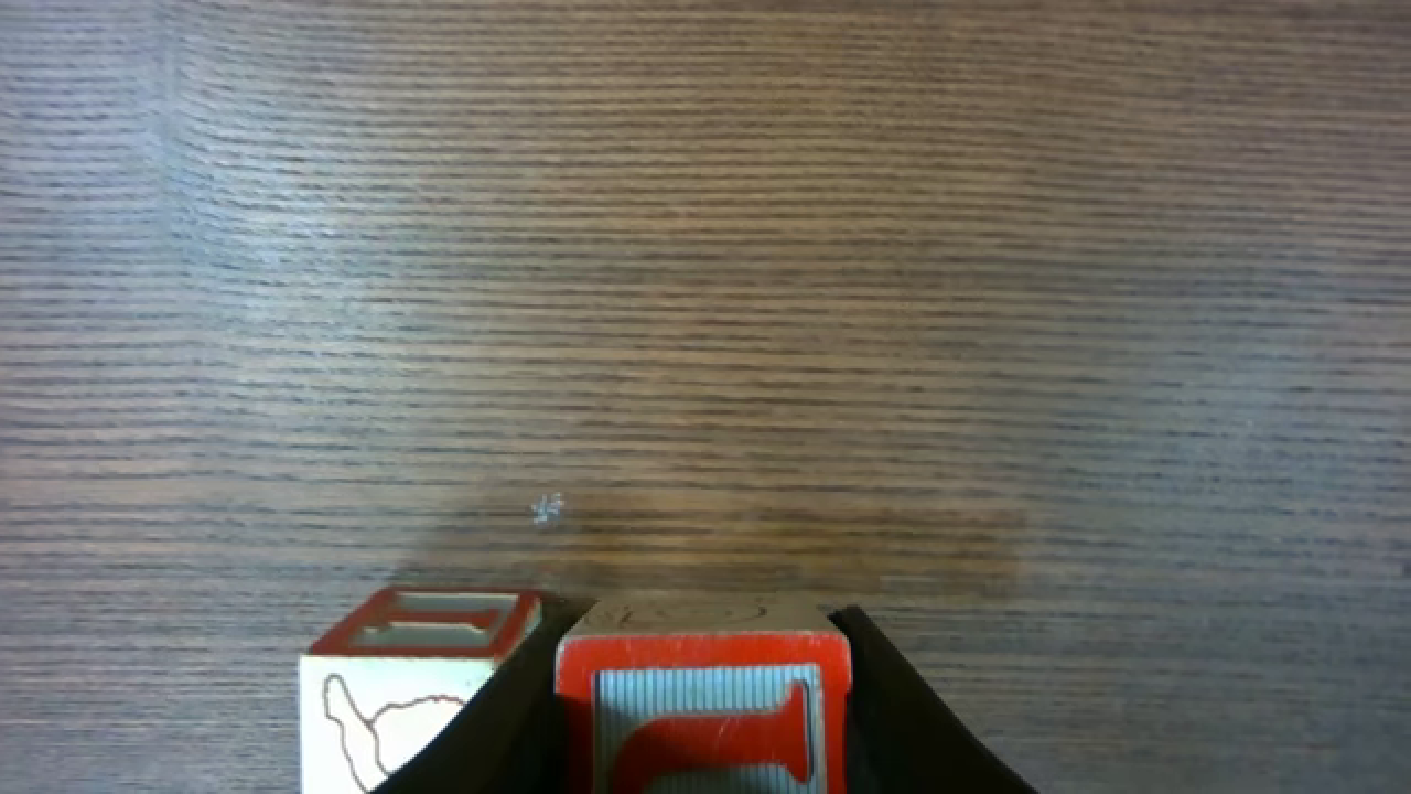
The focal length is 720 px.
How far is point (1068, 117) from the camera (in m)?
0.128
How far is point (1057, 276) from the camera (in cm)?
13.0
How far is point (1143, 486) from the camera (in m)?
0.133
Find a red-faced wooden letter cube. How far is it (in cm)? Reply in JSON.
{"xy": [702, 684], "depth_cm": 7.1}
